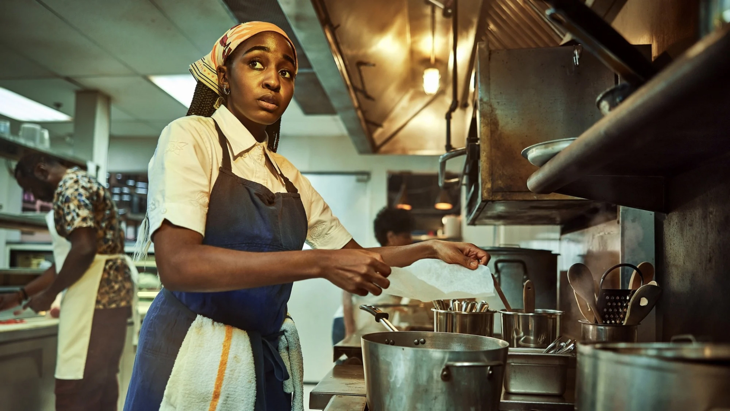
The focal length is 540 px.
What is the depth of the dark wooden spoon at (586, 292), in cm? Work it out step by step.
Opposite edges: (580, 263), (598, 323)
Physical span parallel to the image plane ≈ 15.5 cm
Span in the image = √((598 - 580)² + (323 - 263)²) = 63 px
Distance from the camera = focal length · physical span / span in the image = 540 · 15.5 / 63 = 132.9 cm
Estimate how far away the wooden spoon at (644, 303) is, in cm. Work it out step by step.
Opposite edges: (655, 281), (627, 325)
Physical span parallel to the image plane ≈ 11.2 cm
Span in the image = √((655 - 627)² + (325 - 281)²) = 52 px
Distance from the camera = focal length · physical span / span in the image = 540 · 11.2 / 52 = 116.3 cm
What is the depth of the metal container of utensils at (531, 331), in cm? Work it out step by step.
Opposite edges: (501, 327), (559, 329)
Physical span parallel to the image plane ≈ 15.2 cm
Span in the image = √((559 - 501)² + (329 - 327)²) = 58 px
Distance from the camera = focal length · physical span / span in the image = 540 · 15.2 / 58 = 141.5 cm
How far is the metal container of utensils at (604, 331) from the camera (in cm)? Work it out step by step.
Opposite edges: (581, 331), (636, 336)
Physical span parallel to the image plane ≈ 11.9 cm
Span in the image = √((636 - 581)² + (336 - 331)²) = 55 px
Distance from the camera = focal length · physical span / span in the image = 540 · 11.9 / 55 = 116.8 cm
